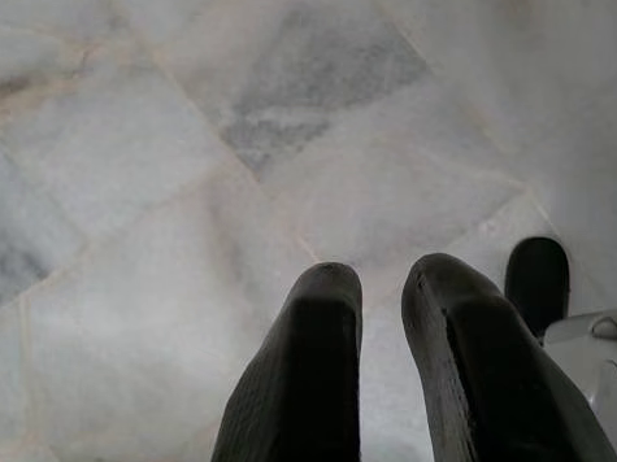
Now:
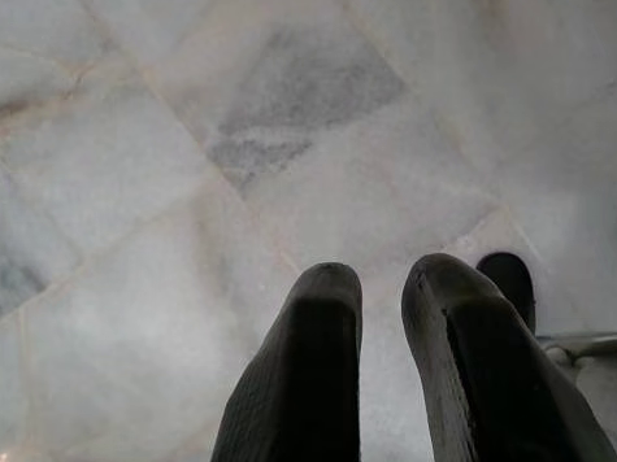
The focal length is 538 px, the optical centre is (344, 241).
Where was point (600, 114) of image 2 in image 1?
out of view
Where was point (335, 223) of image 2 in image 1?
[354, 208]
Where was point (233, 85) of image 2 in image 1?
[248, 64]
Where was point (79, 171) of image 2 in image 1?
[85, 154]
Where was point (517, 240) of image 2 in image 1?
[542, 225]
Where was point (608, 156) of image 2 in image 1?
out of view
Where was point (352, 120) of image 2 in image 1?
[372, 101]
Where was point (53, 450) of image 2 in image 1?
[55, 445]
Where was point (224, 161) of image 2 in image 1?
[238, 142]
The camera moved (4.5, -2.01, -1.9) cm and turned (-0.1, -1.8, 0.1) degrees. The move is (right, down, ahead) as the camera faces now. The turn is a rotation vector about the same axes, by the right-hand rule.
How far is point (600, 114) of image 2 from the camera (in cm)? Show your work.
Same point in image 1: out of view, so can't triangulate
Depth ≈ 62.9 cm
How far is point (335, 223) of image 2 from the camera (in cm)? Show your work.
Same point in image 1: (354, 208)
Lens distortion: small
Without the rotation = (354, 208) rotated by (0.1, 1.8, -0.1) degrees = (371, 207)
Shift in x = 371 − 335 = 36 px
Pixels from centre = 371 − 344 = 27 px
Depth = (focal length × move right − pixels from centre × move ahead) ÷ shift = (538 × 4.5 − 27 × (-1.9)) ÷ 36 = (2421 − (-51.3)) ÷ 36 = 2472.3 ÷ 36 = 68.7 cm
